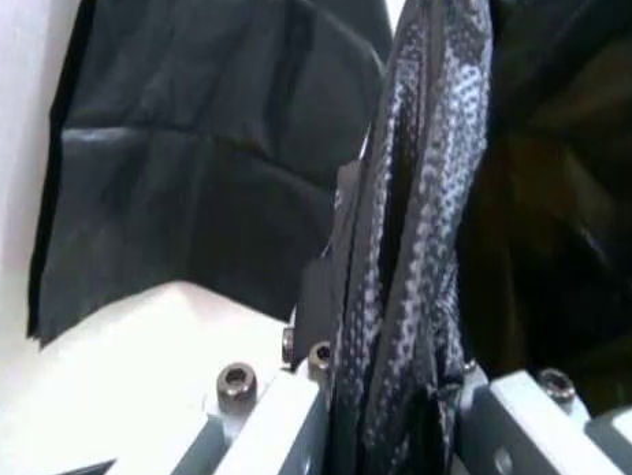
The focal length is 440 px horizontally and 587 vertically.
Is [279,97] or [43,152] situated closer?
[43,152]

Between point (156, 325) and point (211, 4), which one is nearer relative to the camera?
point (211, 4)

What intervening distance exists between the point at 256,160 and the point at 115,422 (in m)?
0.252

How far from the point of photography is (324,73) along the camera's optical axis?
16.45 inches

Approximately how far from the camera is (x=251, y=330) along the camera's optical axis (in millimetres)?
557

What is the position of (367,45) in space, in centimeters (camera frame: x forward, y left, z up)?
(42.9, -5.0, 13.9)

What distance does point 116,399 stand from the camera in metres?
0.444

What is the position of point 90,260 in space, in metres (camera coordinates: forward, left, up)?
(0.317, 0.160, -0.012)

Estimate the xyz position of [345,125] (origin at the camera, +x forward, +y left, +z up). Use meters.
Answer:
(0.442, -0.030, 0.084)

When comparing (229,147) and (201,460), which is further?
(229,147)

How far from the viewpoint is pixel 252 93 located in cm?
38.1

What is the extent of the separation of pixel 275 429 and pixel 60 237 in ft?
0.859

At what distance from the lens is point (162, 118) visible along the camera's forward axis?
32.0 cm

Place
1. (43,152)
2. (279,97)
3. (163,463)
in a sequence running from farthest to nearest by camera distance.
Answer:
(279,97)
(43,152)
(163,463)

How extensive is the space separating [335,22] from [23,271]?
0.303 meters

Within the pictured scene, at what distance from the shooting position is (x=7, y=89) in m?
0.292

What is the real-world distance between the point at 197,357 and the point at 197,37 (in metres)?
0.278

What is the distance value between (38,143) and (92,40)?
0.095m

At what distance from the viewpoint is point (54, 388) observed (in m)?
0.395

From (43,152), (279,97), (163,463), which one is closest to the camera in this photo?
(163,463)

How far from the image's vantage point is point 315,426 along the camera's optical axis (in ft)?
0.280

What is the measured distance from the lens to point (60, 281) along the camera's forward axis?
0.297 m

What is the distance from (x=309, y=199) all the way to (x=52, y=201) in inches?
9.16
